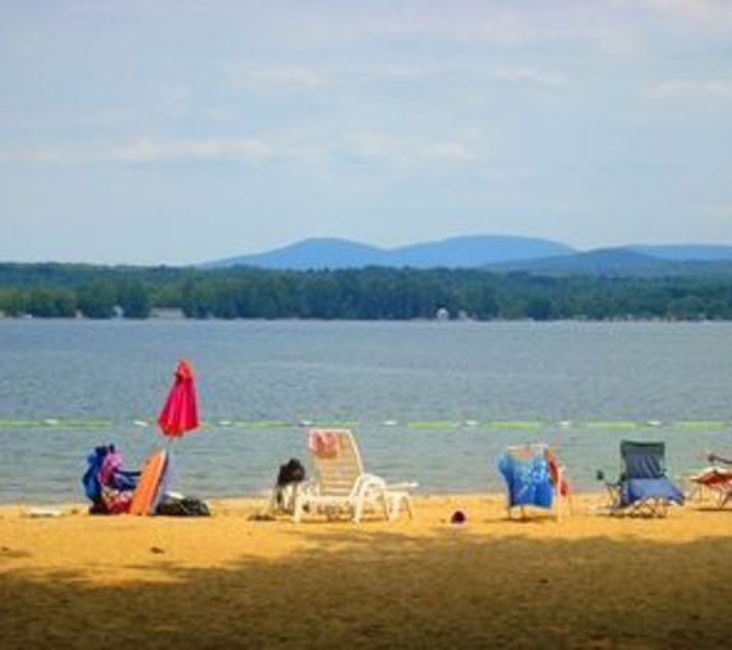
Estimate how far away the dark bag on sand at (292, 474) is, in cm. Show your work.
Endpoints: (276, 475), (306, 475)
Actual size ≈ 28.3 cm
Apparent size = 306 − 276 = 30 px
Focal length ≈ 1610 px
Depth = focal length × actual size / apparent size = 1610 × 28.3 / 30 = 1518.8 cm
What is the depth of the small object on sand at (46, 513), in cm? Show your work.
Endpoints: (26, 513), (63, 513)
Actual size ≈ 38.9 cm
Apparent size = 63 − 26 = 37 px
Depth = focal length × actual size / apparent size = 1610 × 38.9 / 37 = 1692.7 cm
